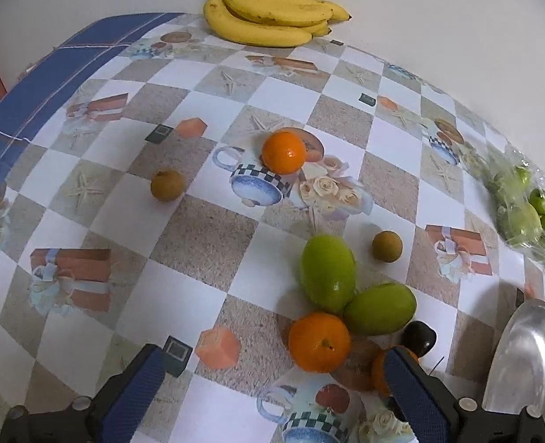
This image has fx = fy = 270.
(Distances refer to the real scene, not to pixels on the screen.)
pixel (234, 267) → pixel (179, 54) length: 31.3 cm.
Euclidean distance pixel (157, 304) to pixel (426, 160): 30.7 cm.
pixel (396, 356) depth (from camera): 8.9 cm.
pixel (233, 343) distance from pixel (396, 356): 11.4 cm.
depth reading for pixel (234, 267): 19.3 cm.
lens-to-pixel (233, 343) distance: 16.8 cm.
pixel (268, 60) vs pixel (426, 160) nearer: Pixel (426, 160).
